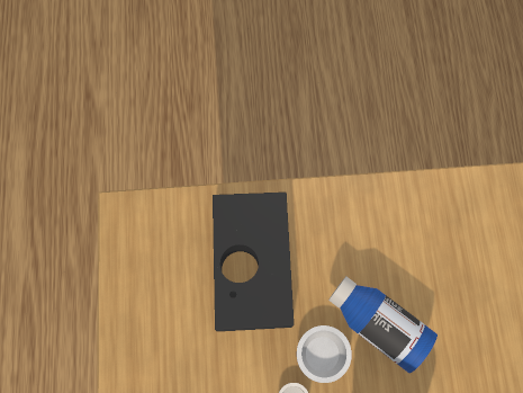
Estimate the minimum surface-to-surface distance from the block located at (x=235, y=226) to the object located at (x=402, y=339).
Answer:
About 0.037 m
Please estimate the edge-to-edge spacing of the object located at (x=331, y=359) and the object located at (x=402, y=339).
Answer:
About 0.009 m
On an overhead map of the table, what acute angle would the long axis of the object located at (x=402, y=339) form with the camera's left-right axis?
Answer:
About 38°
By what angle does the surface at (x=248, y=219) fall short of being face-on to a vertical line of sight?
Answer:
About 0°
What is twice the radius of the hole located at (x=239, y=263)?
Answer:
About 0.038 m
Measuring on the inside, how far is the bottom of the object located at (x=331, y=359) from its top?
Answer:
About 0.016 m
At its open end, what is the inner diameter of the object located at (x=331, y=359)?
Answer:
About 0.045 m
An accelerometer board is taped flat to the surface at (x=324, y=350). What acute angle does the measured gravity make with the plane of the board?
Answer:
About 90°
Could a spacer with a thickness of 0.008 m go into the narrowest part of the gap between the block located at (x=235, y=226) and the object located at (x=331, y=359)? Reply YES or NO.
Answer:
YES
